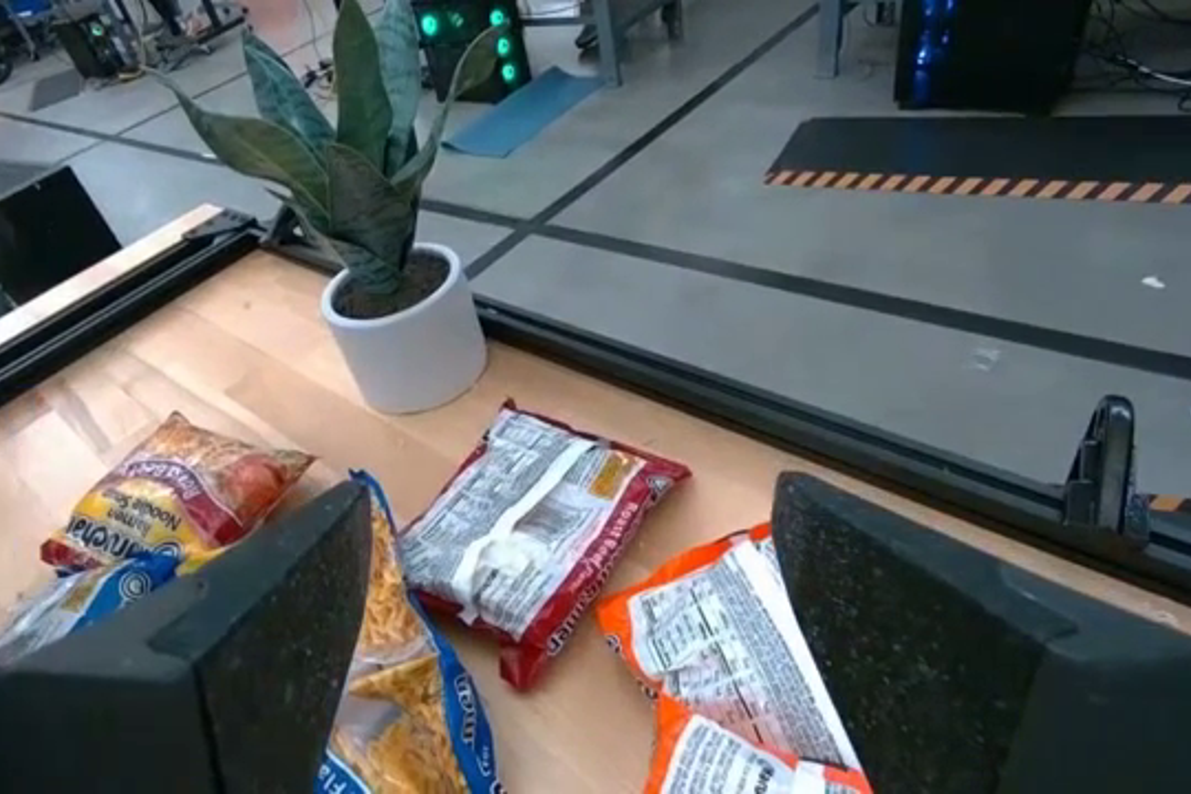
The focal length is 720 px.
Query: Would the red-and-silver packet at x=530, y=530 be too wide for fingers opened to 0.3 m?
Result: Nope.
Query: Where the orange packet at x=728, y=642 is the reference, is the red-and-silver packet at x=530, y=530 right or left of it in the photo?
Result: Left.
